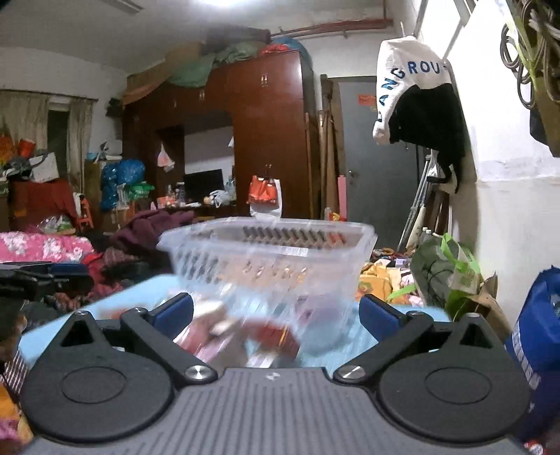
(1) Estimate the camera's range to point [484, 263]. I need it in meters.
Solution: 0.83 m from the camera.
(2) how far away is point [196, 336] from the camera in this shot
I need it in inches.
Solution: I'd say 8 in.
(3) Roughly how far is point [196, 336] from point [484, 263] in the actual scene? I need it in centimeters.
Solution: Somewhere around 112 cm.
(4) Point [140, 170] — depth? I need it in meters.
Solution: The depth is 2.93 m.
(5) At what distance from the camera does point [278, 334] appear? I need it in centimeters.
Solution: The depth is 24 cm.
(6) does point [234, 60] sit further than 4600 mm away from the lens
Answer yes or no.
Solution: No
